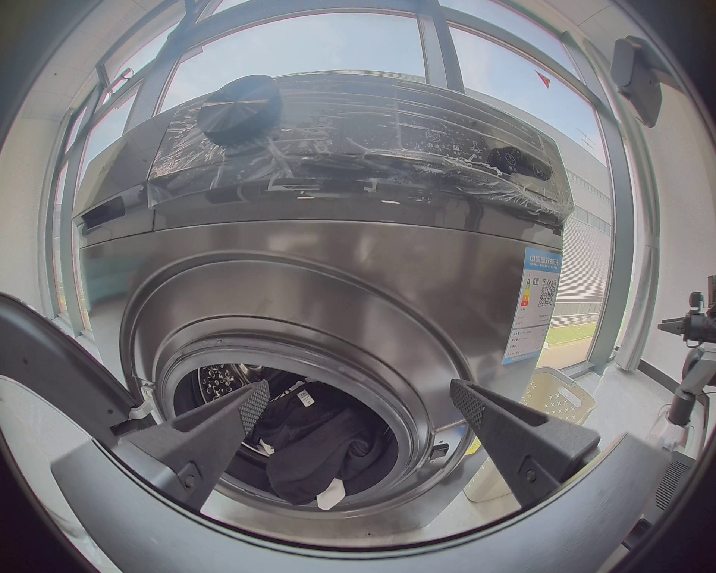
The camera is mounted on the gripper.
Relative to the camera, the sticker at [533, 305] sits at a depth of 14.2 cm.
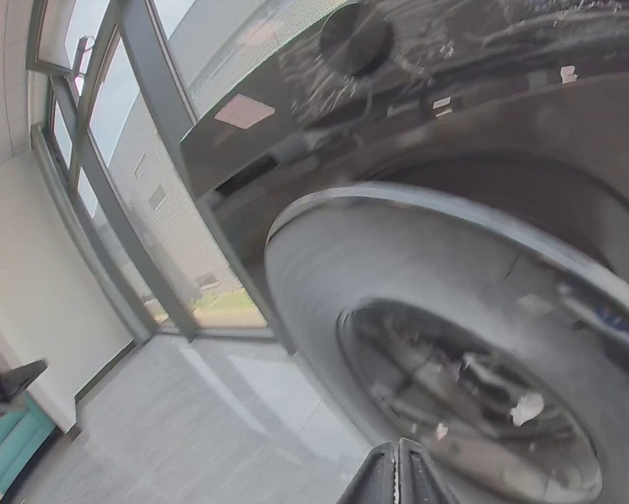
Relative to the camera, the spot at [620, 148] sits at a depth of 12.5 cm.
